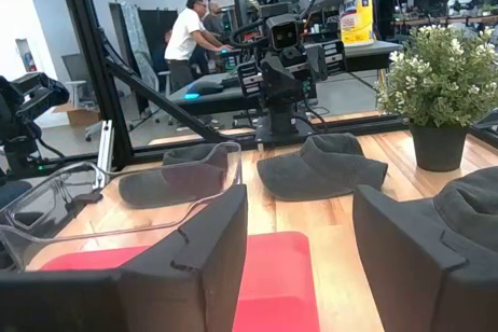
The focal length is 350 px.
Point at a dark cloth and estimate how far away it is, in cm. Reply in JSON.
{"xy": [318, 174], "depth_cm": 54.1}
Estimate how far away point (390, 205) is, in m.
0.088
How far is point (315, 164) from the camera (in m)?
0.549
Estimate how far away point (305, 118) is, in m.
0.769
